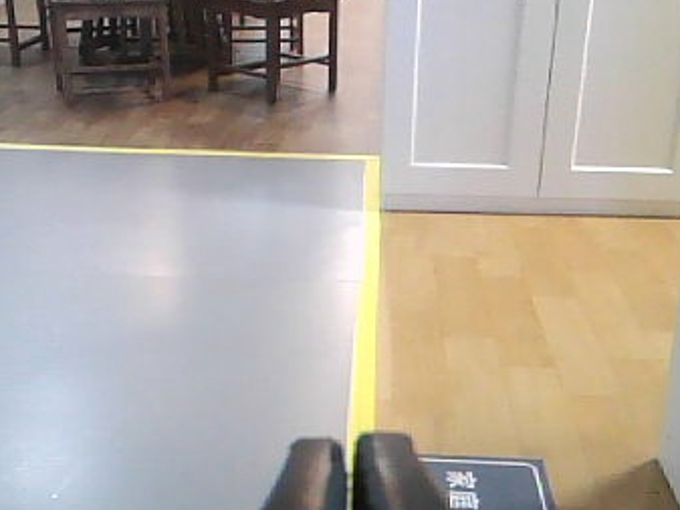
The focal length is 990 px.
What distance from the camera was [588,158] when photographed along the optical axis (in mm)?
2951

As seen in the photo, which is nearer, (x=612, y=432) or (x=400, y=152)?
(x=612, y=432)

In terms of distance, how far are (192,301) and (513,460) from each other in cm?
93.9

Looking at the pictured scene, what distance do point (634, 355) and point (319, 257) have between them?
2.858 ft

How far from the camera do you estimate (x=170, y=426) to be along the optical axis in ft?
6.118

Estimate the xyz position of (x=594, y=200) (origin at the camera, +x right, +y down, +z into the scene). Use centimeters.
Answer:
(76.1, -16.0, 299.0)

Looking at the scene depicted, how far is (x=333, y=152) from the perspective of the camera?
3.538m

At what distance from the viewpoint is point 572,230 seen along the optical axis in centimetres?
284.6

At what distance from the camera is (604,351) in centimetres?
215.2

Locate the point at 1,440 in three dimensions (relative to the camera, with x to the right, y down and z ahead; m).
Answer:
(-0.621, 0.342, 1.823)

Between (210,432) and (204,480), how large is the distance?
0.496ft

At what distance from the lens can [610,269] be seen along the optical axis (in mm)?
2572

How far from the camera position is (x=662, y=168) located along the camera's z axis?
9.654 ft

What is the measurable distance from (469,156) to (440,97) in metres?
0.196

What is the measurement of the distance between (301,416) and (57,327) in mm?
689

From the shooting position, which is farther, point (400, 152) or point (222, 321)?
point (400, 152)

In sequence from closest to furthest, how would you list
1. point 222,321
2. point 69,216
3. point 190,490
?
1. point 190,490
2. point 222,321
3. point 69,216

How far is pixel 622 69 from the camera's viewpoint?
285.3 centimetres

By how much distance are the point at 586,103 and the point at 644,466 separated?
1.406 metres

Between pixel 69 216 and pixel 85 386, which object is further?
pixel 69 216

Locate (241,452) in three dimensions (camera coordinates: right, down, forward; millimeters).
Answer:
(-179, 358, 1782)

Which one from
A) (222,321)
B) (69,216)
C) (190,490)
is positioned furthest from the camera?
(69,216)

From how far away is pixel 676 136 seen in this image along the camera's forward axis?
291.8cm
